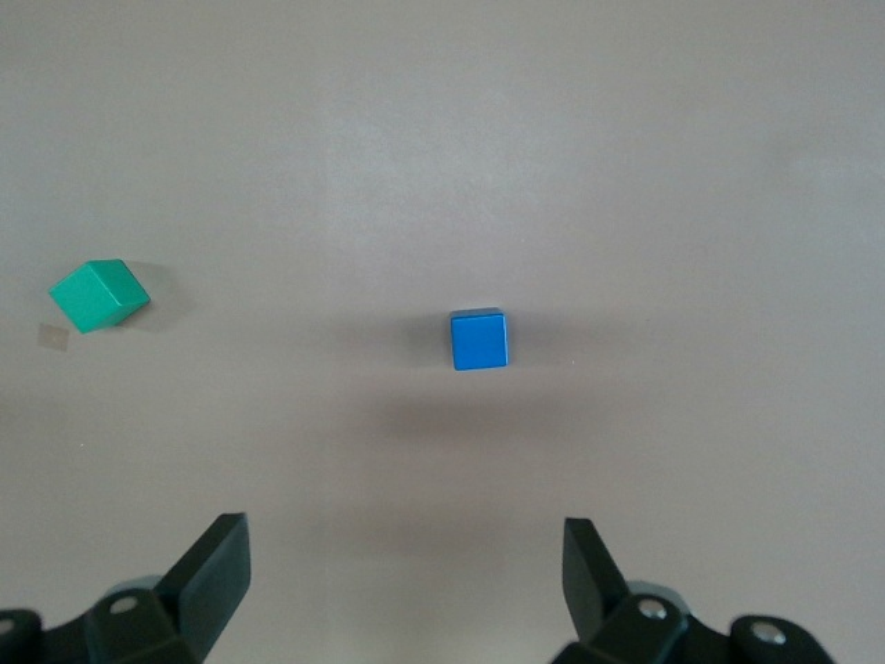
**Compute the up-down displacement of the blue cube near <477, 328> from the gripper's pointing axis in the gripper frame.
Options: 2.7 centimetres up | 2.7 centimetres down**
2.7 centimetres up

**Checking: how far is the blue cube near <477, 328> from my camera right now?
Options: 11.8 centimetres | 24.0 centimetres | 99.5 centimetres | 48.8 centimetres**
48.8 centimetres

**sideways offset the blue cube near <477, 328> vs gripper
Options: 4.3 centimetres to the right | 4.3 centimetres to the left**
4.3 centimetres to the right

